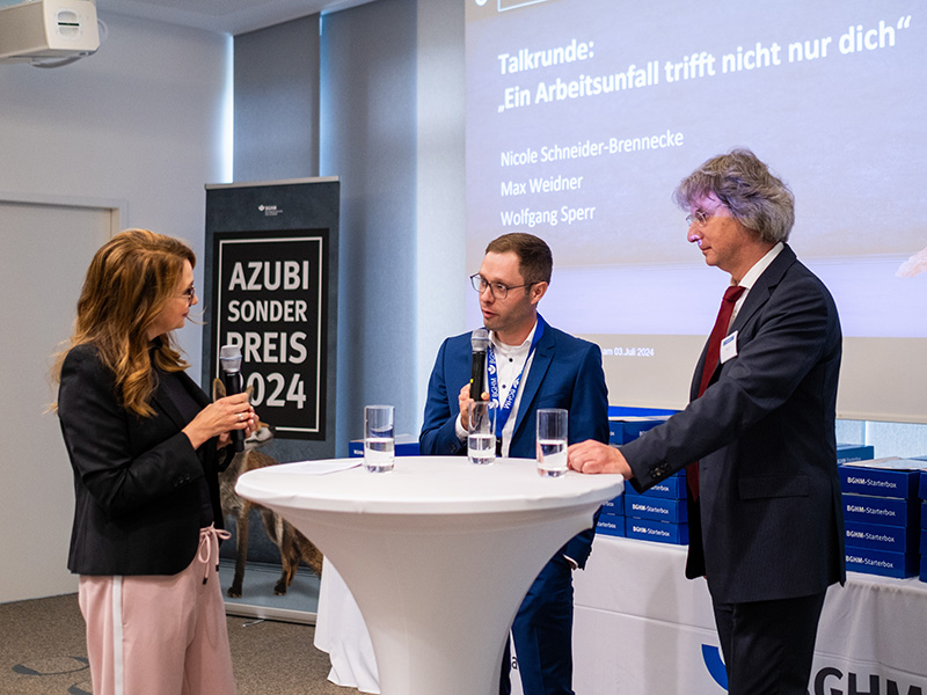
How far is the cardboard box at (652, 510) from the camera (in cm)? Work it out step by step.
Edge pixels: (624, 505), (687, 512)
Actual size ~ 21.6 cm
Apparent size = sqrt((687 - 624)**2 + (512 - 505)**2) = 63 px
Focal length ~ 970 px
Distance from the camera = focal length * actual size / apparent size = 970 * 21.6 / 63 = 332.6 cm
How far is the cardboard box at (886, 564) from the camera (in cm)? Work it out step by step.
Edge pixels: (845, 560), (919, 567)
Actual size ~ 21.8 cm
Apparent size = sqrt((919 - 845)**2 + (567 - 560)**2) = 74 px
Distance from the camera = focal length * actual size / apparent size = 970 * 21.8 / 74 = 285.8 cm
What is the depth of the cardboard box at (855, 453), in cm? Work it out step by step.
Edge pixels: (836, 454), (874, 452)
Actual size ~ 12.6 cm
Apparent size = sqrt((874 - 836)**2 + (454 - 452)**2) = 38 px
Distance from the camera = focal length * actual size / apparent size = 970 * 12.6 / 38 = 321.6 cm
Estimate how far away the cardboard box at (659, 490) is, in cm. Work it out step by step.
Edge pixels: (625, 493), (686, 480)
Actual size ~ 21.2 cm
Apparent size = sqrt((686 - 625)**2 + (493 - 480)**2) = 62 px
Distance from the camera = focal length * actual size / apparent size = 970 * 21.2 / 62 = 331.7 cm
